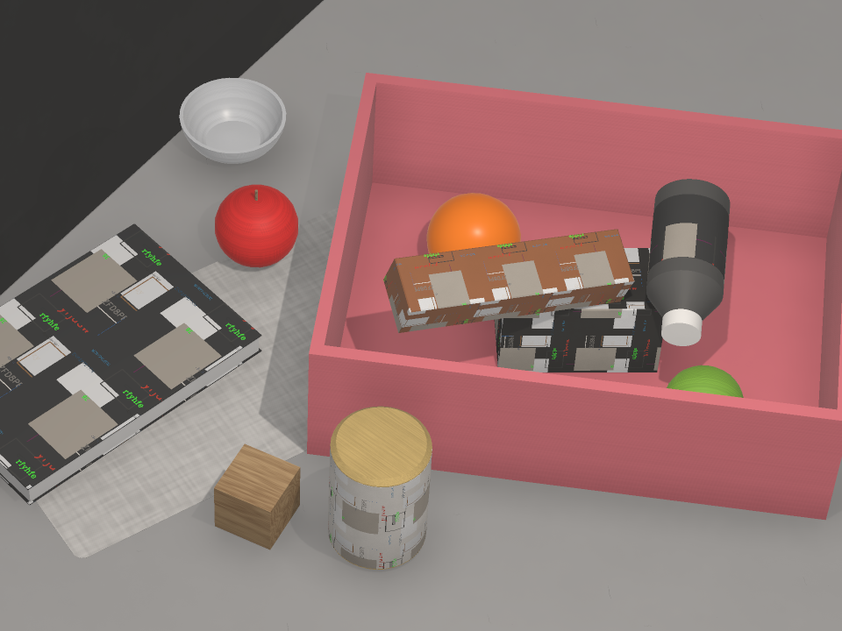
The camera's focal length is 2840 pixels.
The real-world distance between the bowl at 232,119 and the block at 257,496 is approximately 0.4 meters.
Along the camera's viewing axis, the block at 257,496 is 2.1 meters out.
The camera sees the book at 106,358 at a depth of 2.2 meters.
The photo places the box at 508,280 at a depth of 2.1 meters.
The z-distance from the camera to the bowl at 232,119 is 2.4 meters.
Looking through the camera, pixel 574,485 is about 2.2 meters away.
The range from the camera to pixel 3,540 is 2.1 meters.
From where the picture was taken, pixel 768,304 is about 2.3 meters away.
